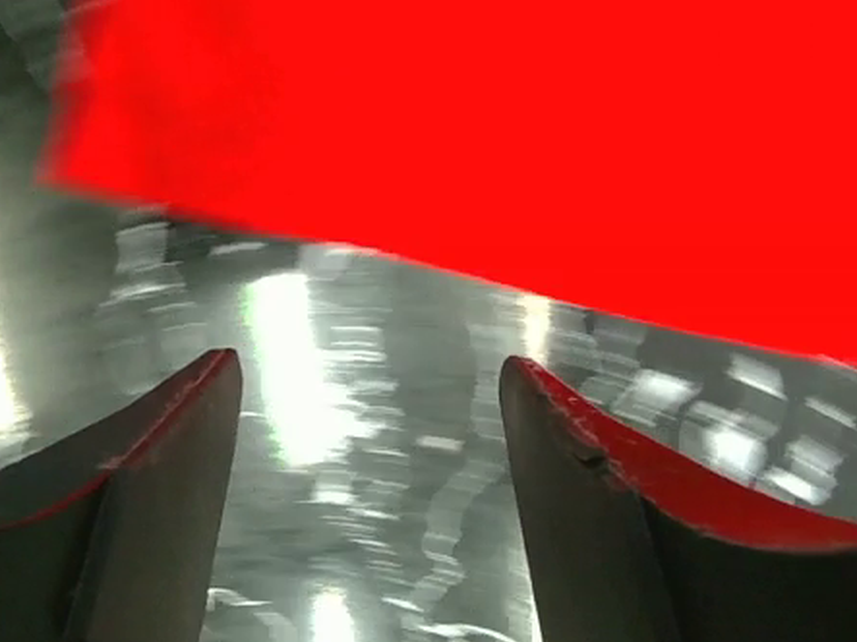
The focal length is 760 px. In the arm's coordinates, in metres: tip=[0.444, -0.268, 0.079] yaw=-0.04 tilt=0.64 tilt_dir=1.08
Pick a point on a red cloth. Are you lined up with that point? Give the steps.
Red cloth: at (645, 64)
Where the gripper would land, going straight down: (299, 279)
Offset right in the picture: about 0.102 m
Offset up in the picture: about 0.058 m
Picture right, in the arm's axes = (cos(yaw), sin(yaw)) = (cos(-0.04), sin(-0.04)) = (0.999, -0.040)
Picture up, in the arm's axes = (-sin(yaw), cos(yaw)) = (0.040, 0.999)
Move = offset right * picture right + offset up * picture up = 0.102 * (0.999, -0.040) + 0.058 * (0.040, 0.999) = (0.104, 0.054) m
New position = tip + move = (0.444, -0.268) + (0.104, 0.054) = (0.548, -0.214) m
Length of the move = sqrt(0.104^2 + 0.054^2) = 0.117 m
Lined up (within 0.02 m)? 0.117 >= 0.02, so no
